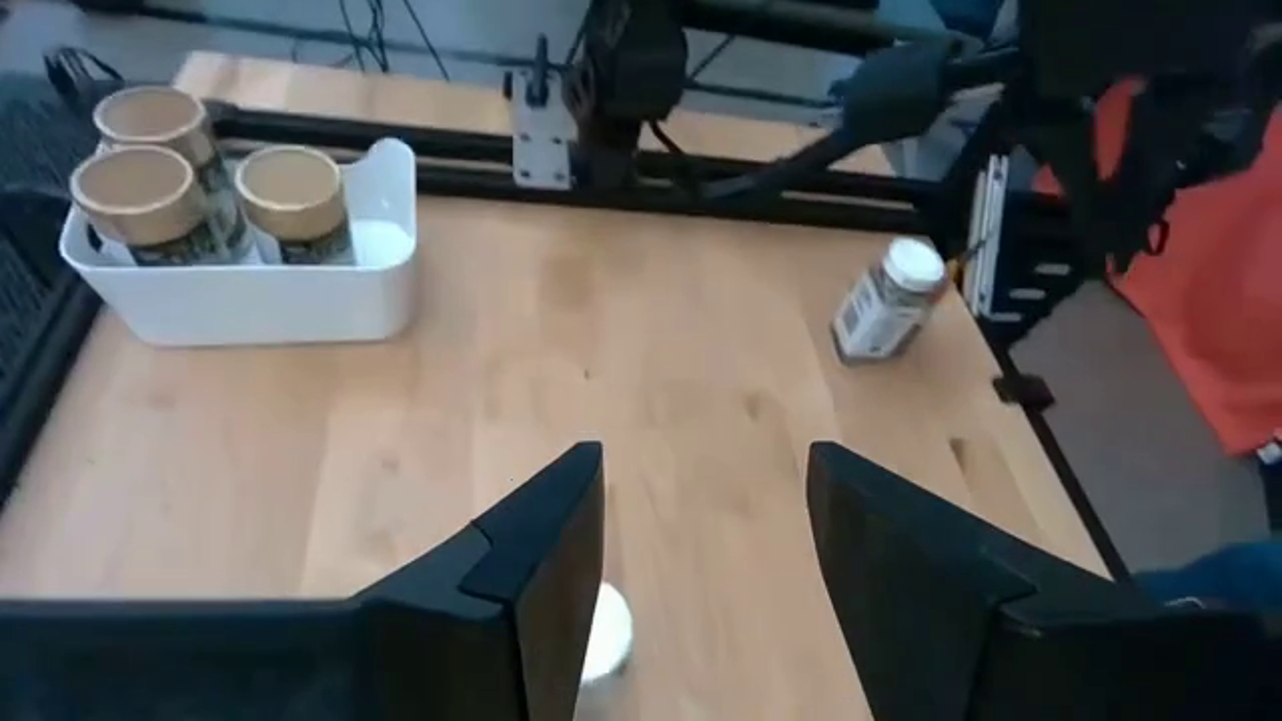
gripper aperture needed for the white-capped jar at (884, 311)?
0.060 m
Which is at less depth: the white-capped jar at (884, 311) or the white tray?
the white tray
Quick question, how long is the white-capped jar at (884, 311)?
0.114 m
